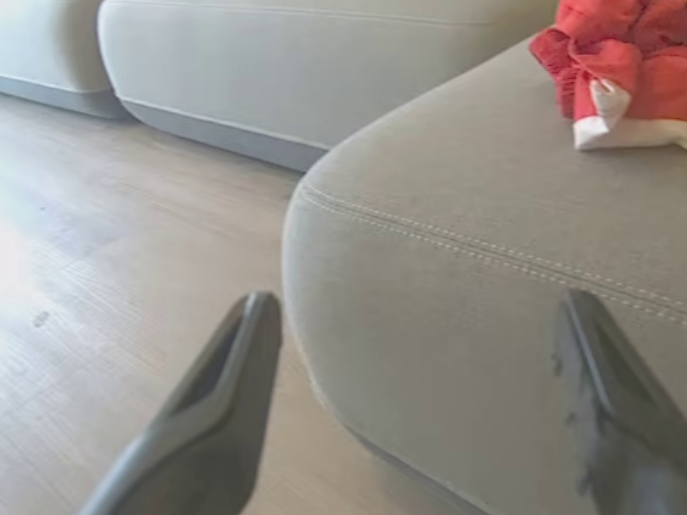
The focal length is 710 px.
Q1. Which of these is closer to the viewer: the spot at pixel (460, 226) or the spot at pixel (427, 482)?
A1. the spot at pixel (460, 226)

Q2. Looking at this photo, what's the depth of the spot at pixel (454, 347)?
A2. approximately 47.3 cm

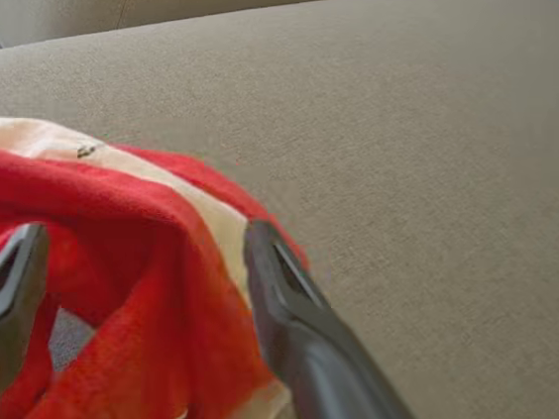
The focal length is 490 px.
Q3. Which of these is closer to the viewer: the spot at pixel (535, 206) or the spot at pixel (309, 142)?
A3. the spot at pixel (309, 142)

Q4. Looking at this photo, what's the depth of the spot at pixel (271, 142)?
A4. approximately 32.1 cm

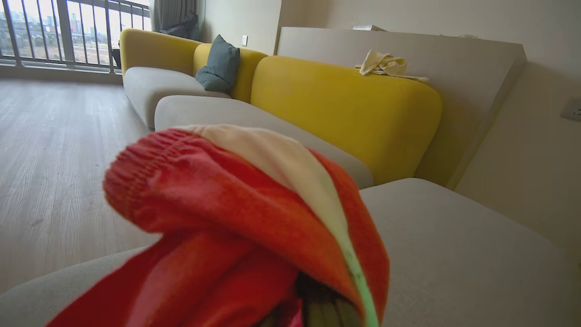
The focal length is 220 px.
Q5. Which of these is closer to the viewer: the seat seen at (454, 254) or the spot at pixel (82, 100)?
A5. the seat seen at (454, 254)

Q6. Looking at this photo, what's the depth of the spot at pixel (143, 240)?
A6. approximately 76.2 cm

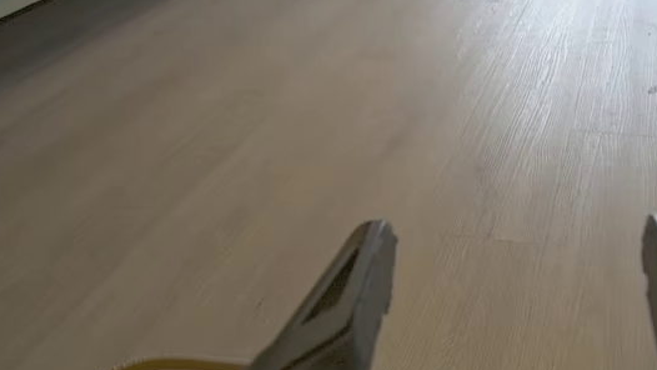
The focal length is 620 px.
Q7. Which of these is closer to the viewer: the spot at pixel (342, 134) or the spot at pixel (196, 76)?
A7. the spot at pixel (342, 134)

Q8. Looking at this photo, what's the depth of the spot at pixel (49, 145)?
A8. approximately 127.3 cm

